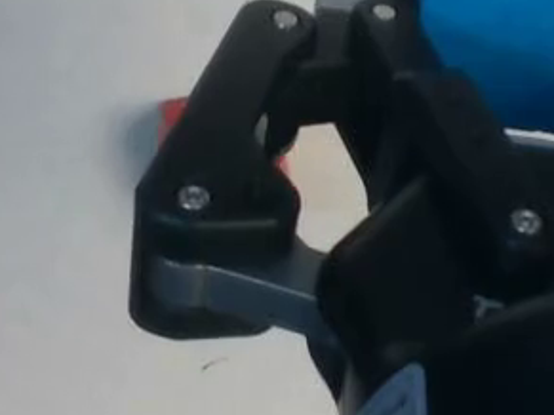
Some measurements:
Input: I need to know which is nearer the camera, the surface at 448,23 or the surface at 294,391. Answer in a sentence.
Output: The surface at 448,23 and the surface at 294,391 differ in depth, and the closer of them is the surface at 448,23.
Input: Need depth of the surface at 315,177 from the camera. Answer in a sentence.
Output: The surface at 315,177 is at a depth of 55.2 cm.
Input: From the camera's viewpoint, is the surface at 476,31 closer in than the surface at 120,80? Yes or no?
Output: yes
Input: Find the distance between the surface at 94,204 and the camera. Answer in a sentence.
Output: Measured from the camera, the surface at 94,204 is 55.5 cm away.
